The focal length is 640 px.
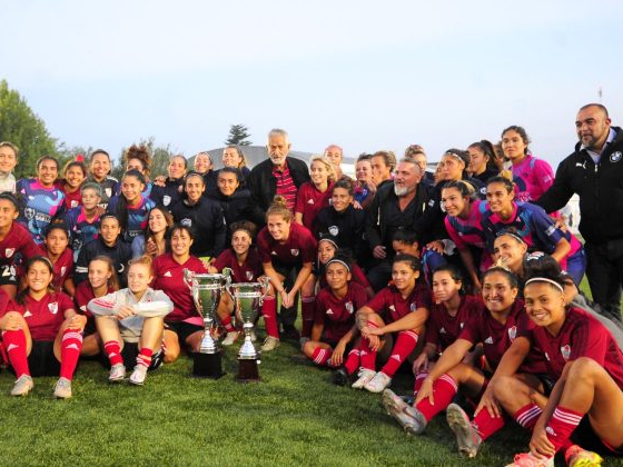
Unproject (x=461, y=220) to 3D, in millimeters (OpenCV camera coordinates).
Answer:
(1179, -101, 5115)

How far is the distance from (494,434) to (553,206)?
228 centimetres

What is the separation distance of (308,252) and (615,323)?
8.93ft

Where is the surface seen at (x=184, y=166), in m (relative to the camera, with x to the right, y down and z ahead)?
(-1.53, -0.81, 7.57)

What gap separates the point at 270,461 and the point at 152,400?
54.1 inches

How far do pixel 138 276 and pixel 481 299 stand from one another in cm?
255

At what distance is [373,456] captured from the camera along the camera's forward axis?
3169 millimetres

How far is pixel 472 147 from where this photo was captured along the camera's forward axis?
642cm

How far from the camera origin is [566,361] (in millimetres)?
3267

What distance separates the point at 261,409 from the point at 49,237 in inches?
102

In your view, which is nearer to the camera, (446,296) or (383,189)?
(446,296)

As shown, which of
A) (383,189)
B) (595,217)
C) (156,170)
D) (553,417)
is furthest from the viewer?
(156,170)

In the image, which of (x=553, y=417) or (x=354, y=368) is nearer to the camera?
(x=553, y=417)

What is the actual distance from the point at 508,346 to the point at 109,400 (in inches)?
99.3

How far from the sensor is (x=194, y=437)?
3.38m

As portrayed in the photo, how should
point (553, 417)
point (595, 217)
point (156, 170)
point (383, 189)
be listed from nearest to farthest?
point (553, 417) < point (595, 217) < point (383, 189) < point (156, 170)

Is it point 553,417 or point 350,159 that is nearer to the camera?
point 553,417

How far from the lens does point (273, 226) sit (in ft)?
18.7

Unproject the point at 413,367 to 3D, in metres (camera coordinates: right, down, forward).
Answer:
(0.74, 0.98, 4.70)

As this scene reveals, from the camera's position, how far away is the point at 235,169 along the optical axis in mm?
6704

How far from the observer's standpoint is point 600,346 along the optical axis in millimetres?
3093

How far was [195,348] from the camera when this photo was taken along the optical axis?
18.0ft

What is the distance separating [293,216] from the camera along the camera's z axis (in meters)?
6.61
